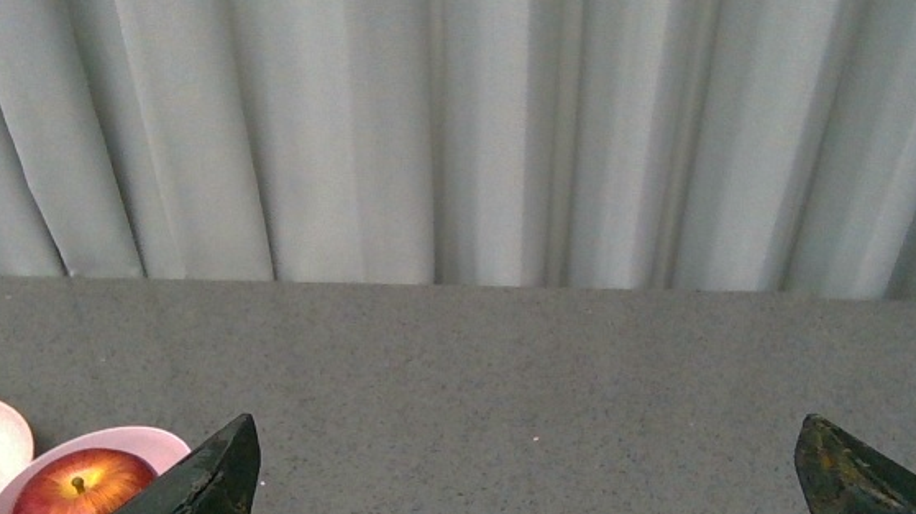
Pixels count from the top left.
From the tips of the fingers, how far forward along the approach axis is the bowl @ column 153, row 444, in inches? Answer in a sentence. Projected onto the approach axis, the distance from the fingertips to the bowl @ column 153, row 444 comes to 10.1in.
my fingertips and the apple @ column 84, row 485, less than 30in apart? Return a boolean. True
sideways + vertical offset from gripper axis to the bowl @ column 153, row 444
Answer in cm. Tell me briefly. Move 22.2cm left and 25.1cm down.
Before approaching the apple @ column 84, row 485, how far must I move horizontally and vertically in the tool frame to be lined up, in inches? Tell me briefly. It's 8.8in left and 8.4in down.
